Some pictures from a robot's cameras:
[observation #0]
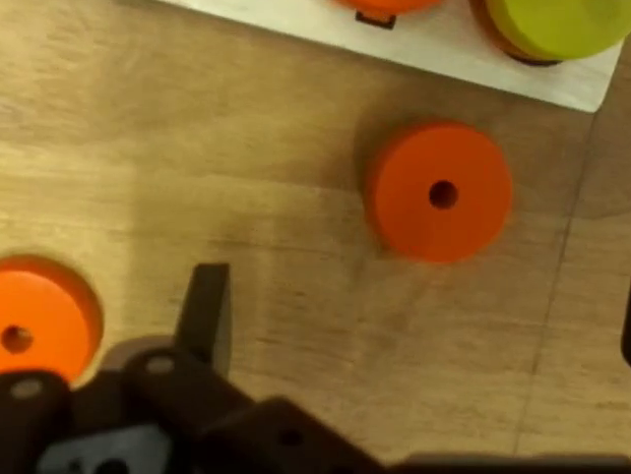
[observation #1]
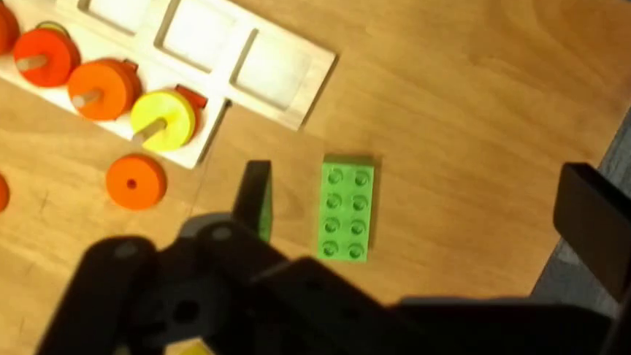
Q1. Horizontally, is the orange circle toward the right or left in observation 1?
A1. left

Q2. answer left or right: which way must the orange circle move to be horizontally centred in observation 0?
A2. left

